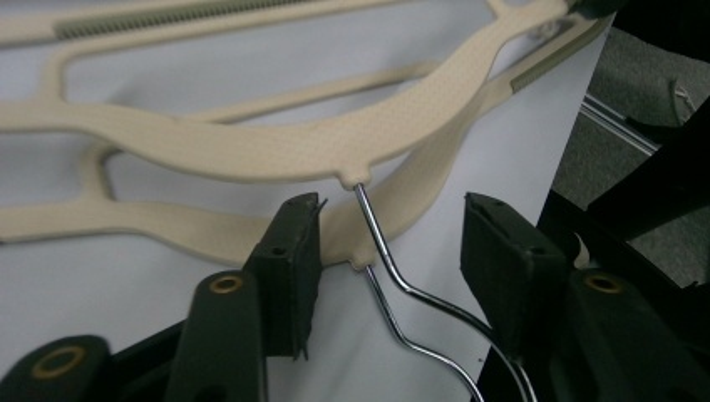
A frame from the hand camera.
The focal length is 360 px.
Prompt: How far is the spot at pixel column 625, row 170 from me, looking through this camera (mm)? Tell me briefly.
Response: Estimated at 997 mm.

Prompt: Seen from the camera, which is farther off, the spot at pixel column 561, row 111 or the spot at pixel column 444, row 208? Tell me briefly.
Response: It would be the spot at pixel column 561, row 111.

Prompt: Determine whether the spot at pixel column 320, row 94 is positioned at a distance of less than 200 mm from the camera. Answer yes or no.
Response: Yes

